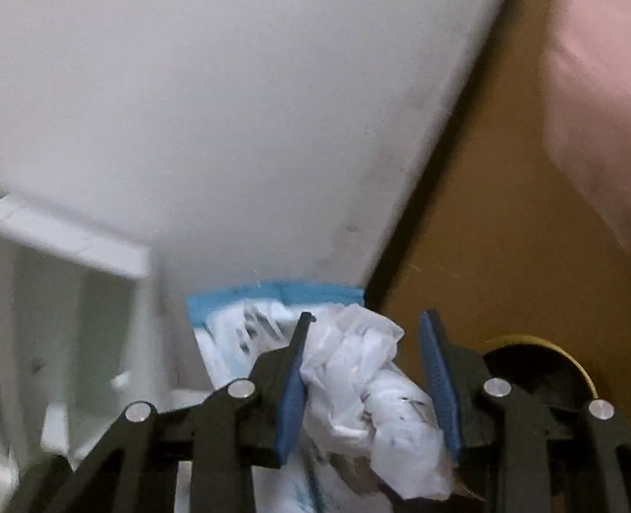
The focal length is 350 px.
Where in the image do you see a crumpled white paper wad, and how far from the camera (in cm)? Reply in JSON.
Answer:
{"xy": [368, 395], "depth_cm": 9.6}

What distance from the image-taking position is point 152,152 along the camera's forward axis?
1.891ft

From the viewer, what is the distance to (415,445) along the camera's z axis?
0.08m

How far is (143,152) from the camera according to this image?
570mm

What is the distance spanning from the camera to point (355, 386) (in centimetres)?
9.8

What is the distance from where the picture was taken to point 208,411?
0.07m

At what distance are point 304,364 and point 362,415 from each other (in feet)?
0.08

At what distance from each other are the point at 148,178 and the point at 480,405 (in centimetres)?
65.0

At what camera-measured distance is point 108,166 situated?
0.55 meters

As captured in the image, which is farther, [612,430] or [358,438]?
[358,438]

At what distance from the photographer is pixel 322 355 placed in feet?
0.34

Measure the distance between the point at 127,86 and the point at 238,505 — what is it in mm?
665

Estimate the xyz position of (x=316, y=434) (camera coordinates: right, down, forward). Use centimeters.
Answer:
(-0.1, 5.7, 10.2)

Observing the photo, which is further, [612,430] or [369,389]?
[369,389]

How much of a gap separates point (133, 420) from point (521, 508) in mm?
84

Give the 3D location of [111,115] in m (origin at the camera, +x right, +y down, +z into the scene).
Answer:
(-0.379, -0.244, 0.519)

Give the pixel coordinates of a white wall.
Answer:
(196,63)

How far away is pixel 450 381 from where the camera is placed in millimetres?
80
